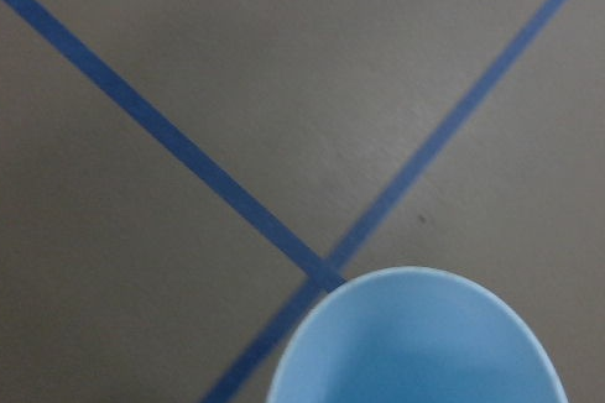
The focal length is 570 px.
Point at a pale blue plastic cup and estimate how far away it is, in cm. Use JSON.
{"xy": [411, 369], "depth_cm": 17.0}
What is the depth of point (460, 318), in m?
0.154
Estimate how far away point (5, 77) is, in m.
0.263
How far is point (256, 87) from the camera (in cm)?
30.0
